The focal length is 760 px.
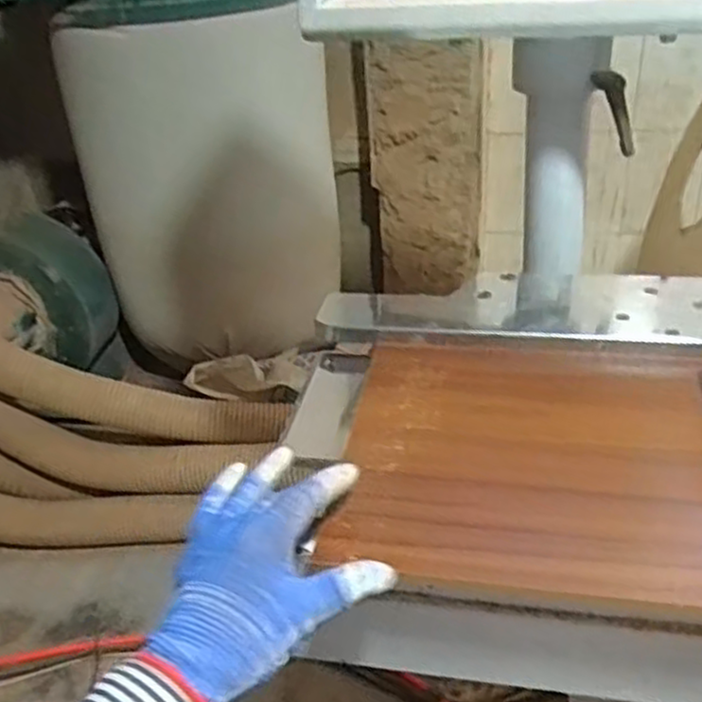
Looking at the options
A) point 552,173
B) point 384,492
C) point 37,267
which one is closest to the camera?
point 384,492

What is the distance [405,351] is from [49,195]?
2.142 meters

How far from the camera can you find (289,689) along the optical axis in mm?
1359

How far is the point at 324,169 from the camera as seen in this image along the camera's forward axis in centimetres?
192.5

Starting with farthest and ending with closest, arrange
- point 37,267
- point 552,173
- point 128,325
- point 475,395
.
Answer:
point 128,325
point 37,267
point 552,173
point 475,395

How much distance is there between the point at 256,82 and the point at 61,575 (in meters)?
1.164

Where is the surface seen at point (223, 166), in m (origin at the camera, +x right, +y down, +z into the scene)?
(-0.287, -0.416, 1.708)

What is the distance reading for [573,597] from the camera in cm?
44.6

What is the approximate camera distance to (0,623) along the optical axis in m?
1.601

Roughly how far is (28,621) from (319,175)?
1.218 m

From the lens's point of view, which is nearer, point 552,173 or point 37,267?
point 552,173

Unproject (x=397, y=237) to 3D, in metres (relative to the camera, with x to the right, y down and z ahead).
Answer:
(0.130, -0.314, 2.098)

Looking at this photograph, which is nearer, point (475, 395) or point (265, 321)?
point (475, 395)

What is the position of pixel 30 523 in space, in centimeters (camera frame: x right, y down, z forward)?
(-70.0, 37.8, 165.9)

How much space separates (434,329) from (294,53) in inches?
52.13

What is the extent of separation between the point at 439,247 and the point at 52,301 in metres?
1.017

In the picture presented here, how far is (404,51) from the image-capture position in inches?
72.88

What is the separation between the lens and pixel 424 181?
2.021 meters

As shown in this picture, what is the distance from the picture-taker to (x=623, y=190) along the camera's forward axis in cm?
221.6

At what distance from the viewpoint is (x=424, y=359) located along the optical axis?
1.974 ft

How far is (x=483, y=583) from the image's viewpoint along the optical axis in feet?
1.470

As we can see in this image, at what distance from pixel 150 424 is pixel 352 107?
1040mm

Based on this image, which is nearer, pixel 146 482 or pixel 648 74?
pixel 146 482
